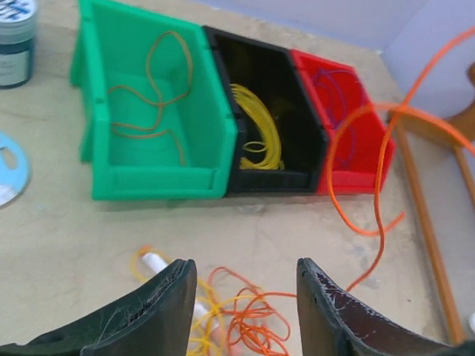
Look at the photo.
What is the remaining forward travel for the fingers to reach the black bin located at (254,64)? Roughly 354 mm.
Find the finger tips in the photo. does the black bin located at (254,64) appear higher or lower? Higher.
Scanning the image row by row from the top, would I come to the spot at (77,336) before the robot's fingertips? No.
